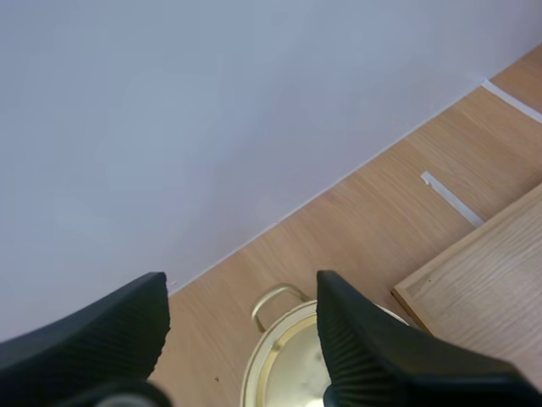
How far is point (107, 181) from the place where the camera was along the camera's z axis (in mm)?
234

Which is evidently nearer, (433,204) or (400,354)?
(400,354)

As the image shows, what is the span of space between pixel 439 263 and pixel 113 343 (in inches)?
13.31

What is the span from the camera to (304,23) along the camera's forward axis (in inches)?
9.00

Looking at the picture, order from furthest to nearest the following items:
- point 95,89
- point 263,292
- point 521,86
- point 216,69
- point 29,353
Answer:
1. point 521,86
2. point 263,292
3. point 216,69
4. point 95,89
5. point 29,353

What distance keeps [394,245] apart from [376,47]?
0.714ft

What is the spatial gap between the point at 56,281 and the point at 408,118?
42.1 cm

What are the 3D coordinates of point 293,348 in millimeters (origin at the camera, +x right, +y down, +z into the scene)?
(15, 132, 296)

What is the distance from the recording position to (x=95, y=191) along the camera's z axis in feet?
0.771

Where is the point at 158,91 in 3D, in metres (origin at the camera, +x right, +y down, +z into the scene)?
(-0.074, -0.070, 0.206)

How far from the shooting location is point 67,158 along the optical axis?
20.4 cm

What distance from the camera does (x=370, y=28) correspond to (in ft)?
0.876

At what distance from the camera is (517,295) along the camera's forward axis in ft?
1.076

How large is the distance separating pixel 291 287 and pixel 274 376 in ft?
0.259

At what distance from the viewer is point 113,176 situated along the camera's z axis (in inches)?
9.23

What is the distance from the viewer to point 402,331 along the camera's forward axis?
0.239 ft

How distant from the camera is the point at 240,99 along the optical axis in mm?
247

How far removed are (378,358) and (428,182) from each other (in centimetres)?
39.3

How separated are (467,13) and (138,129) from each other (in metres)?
0.331

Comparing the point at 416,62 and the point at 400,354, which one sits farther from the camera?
the point at 416,62

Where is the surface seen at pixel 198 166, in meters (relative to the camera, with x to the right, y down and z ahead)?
(-0.065, -0.030, 0.275)

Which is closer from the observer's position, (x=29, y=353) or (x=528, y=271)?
(x=29, y=353)

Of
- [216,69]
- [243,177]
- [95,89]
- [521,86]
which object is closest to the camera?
[95,89]
